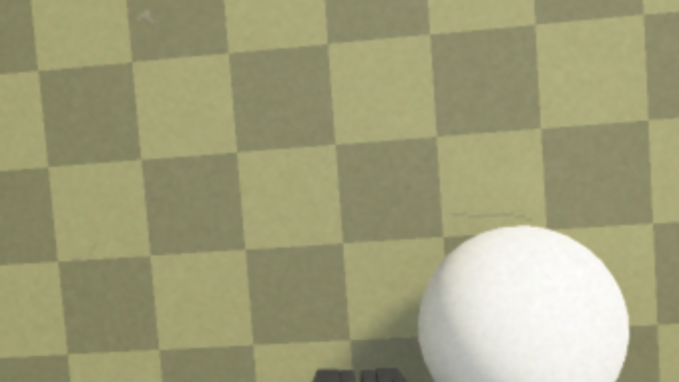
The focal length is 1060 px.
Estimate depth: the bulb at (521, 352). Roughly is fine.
The camera is 12 cm from the bulb at (521, 352).
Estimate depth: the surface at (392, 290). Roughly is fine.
The camera is 15 cm from the surface at (392, 290).
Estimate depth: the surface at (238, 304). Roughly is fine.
The camera is 15 cm from the surface at (238, 304).
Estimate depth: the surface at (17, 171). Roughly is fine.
The camera is 15 cm from the surface at (17, 171).
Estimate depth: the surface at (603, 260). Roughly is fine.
The camera is 15 cm from the surface at (603, 260).
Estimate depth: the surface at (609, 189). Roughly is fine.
The camera is 15 cm from the surface at (609, 189).
